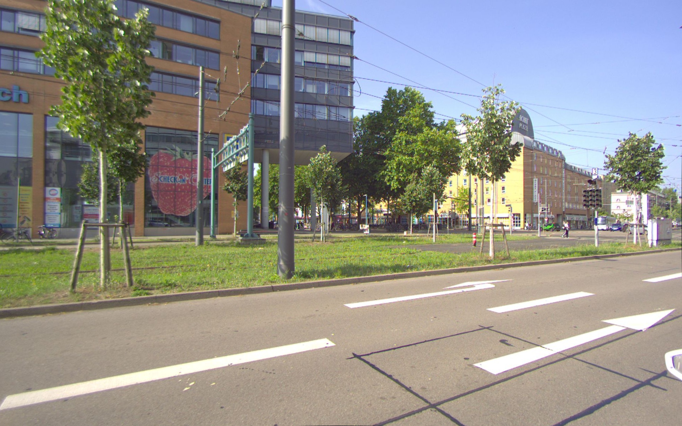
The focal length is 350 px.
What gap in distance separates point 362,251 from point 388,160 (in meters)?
31.2

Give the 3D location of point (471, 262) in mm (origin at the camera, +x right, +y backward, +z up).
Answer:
(3728, -10180, -1312)

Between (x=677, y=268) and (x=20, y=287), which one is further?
(x=677, y=268)

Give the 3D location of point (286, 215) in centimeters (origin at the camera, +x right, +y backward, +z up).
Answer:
(-129, -788, 0)

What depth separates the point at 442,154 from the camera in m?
50.6

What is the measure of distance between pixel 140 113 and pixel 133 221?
31.0 m

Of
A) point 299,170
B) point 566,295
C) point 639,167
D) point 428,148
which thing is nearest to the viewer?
point 566,295

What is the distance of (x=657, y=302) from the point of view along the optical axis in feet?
20.3

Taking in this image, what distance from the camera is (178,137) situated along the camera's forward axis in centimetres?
3984

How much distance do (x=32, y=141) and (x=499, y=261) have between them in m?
37.9

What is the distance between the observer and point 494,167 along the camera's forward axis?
1177cm

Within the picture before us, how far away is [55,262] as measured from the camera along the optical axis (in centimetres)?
1192

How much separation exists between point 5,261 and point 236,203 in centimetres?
2632

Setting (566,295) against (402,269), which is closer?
(566,295)

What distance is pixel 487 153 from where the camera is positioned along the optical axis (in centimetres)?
1157

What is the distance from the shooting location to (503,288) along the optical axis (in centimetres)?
718

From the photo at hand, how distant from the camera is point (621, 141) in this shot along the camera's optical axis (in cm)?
1822

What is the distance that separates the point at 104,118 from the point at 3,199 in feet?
112

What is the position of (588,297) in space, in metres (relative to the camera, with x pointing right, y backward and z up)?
(4.61, -6.58, -1.48)

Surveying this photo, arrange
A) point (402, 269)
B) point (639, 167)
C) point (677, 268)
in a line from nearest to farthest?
point (402, 269) < point (677, 268) < point (639, 167)

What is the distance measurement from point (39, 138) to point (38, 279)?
30.3 meters

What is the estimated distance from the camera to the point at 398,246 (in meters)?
18.7

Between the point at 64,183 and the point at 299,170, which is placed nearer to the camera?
the point at 64,183
